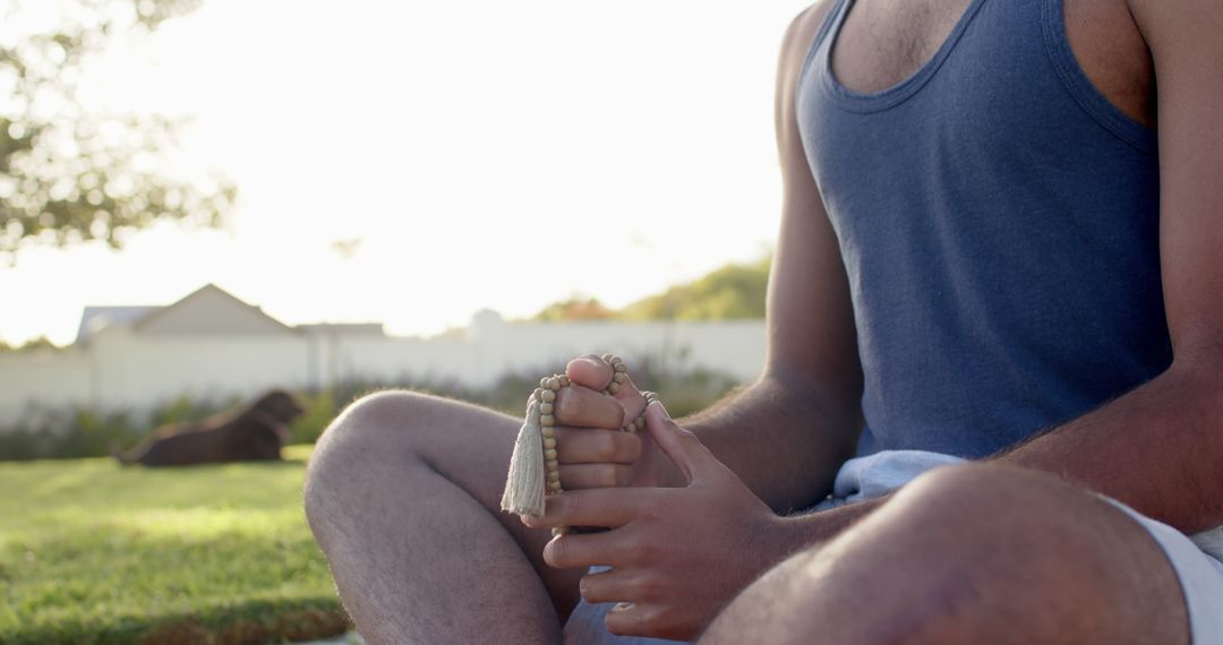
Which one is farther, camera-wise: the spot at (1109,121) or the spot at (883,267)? spot at (883,267)
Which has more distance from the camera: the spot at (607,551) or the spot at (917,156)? spot at (917,156)
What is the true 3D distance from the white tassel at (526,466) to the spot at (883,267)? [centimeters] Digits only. 42
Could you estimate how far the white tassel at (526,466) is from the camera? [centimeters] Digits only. 117
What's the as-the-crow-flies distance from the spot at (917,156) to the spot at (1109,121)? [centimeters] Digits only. 18
